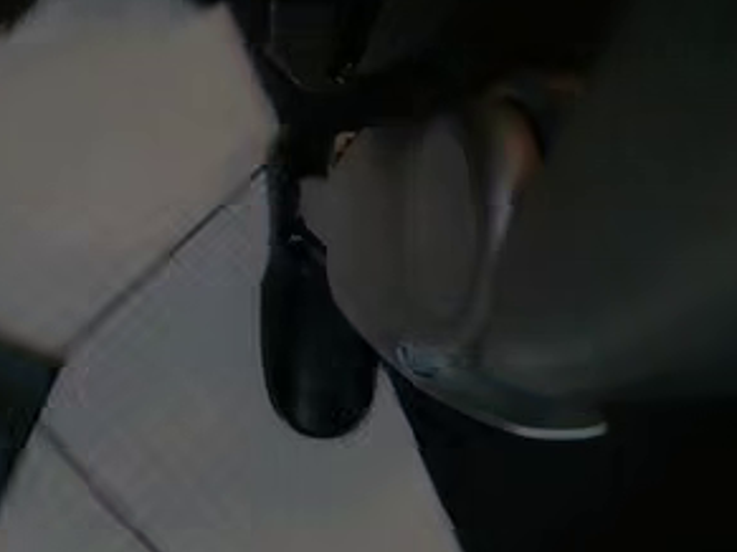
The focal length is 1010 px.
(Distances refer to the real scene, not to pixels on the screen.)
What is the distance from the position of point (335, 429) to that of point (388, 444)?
0.128 ft

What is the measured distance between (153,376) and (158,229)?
8.6 centimetres

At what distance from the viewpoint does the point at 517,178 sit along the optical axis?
0.794 feet

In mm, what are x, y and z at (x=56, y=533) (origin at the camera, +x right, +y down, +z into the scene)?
(-174, 143, 561)

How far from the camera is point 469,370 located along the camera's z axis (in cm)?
28.7

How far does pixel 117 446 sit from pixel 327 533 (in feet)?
0.437

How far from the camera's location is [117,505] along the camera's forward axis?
574 mm

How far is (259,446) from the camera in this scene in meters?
0.598

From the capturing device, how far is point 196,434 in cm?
58.8

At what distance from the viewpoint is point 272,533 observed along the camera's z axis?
0.596 meters

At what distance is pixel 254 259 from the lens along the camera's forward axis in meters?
0.601

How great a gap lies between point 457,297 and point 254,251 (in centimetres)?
33.8

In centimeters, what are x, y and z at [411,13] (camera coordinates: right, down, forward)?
(0.4, -2.2, 8.4)

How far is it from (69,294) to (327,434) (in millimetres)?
171

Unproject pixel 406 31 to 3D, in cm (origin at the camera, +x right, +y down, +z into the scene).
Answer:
(0.3, -2.1, 8.7)

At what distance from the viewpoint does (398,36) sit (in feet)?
0.287

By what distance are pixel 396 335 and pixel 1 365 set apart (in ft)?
1.024

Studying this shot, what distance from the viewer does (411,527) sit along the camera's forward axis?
0.619m
